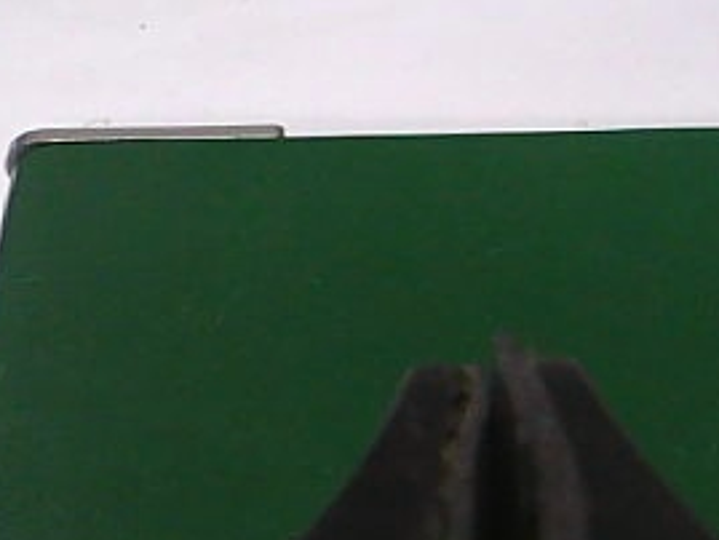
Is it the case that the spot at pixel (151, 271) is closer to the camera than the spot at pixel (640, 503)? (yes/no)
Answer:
no
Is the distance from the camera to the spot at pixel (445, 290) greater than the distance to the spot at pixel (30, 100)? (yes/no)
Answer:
no
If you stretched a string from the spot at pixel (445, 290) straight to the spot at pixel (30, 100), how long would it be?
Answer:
8.5 in
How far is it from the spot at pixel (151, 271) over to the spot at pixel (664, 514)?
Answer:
11.4 in
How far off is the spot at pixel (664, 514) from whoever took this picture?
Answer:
3.4 in
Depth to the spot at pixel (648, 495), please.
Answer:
3.5 in
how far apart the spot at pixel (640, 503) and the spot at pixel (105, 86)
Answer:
17.4 in
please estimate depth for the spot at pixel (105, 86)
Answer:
20.0 in
